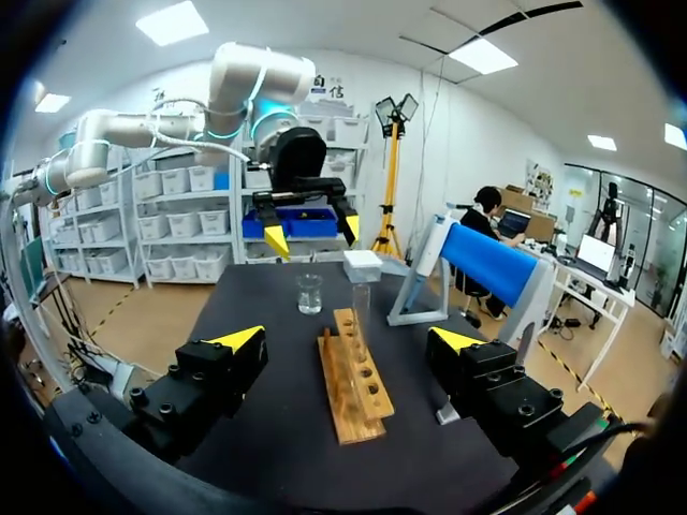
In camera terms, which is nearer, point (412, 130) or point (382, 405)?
point (382, 405)

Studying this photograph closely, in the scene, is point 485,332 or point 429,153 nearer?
point 485,332

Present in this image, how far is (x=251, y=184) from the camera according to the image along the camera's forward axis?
178.5cm

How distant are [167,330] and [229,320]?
4.742 feet

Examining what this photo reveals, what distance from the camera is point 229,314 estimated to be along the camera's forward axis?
19.85 inches

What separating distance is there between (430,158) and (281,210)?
1925 millimetres

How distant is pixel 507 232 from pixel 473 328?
1791 millimetres

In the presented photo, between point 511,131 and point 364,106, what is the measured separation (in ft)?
8.725

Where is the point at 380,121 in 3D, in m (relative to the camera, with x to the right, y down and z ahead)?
(0.337, -1.333, 2.063)

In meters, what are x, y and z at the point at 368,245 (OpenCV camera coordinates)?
(0.250, -0.065, 2.729)

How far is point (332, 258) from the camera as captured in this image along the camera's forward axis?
2.309 metres

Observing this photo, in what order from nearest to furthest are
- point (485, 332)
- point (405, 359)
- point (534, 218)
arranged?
point (405, 359) → point (485, 332) → point (534, 218)

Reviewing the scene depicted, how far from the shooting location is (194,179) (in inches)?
64.08

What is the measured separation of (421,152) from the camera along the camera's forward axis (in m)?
2.515

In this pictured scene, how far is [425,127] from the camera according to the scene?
2.416 m

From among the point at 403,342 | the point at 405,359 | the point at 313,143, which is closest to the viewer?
the point at 313,143

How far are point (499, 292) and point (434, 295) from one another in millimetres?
426

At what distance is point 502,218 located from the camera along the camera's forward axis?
1897 millimetres

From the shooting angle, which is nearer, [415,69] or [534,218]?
[415,69]

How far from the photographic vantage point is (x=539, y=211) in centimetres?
334.3

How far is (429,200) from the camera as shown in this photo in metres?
2.741

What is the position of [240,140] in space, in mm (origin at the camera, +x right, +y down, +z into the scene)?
(-895, -925, 1584)

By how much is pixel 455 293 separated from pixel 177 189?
2999 millimetres
